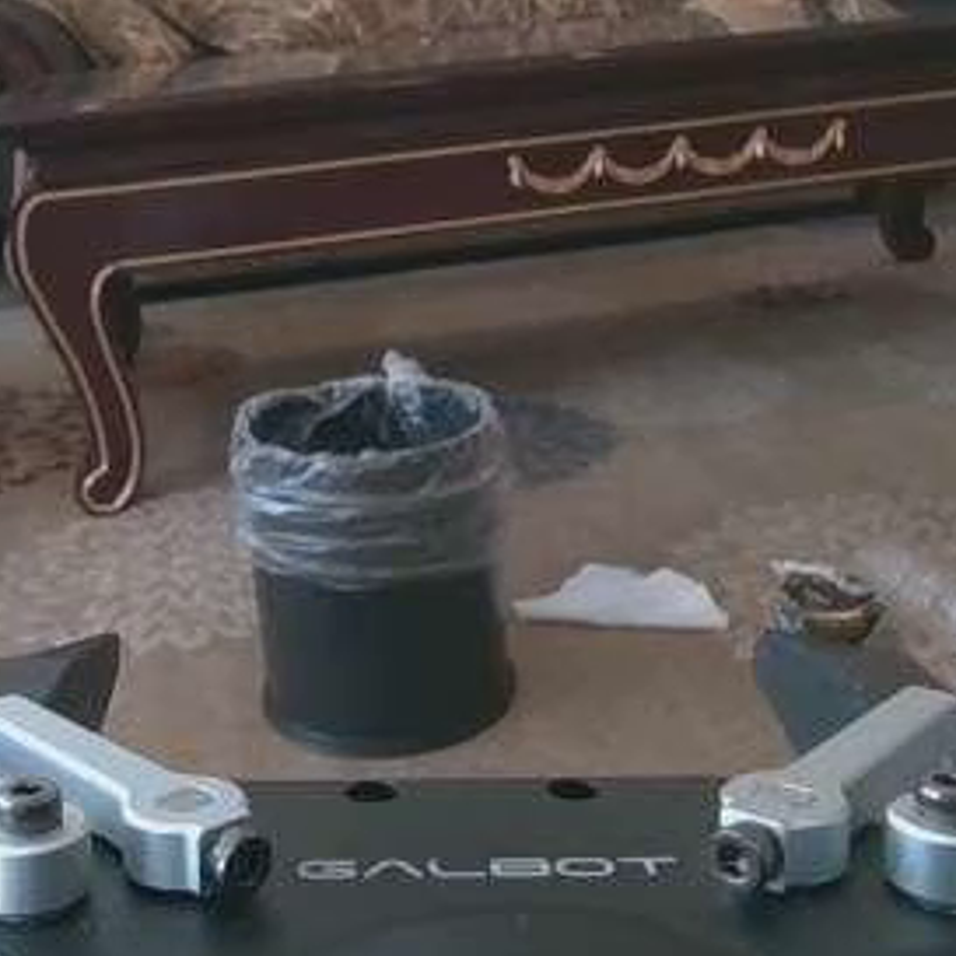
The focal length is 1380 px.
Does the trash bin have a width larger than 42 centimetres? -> No
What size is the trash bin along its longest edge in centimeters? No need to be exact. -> 34
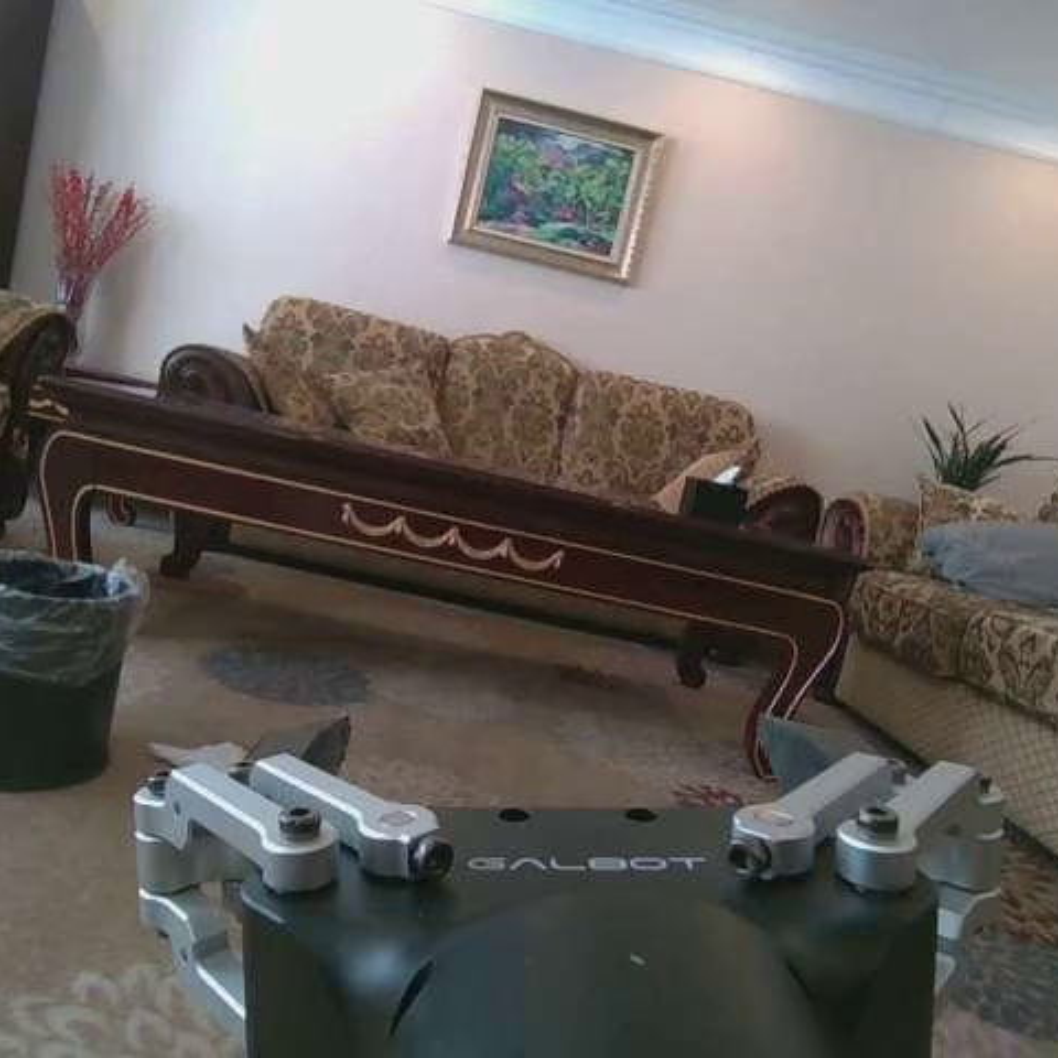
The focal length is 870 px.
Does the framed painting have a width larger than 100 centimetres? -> No
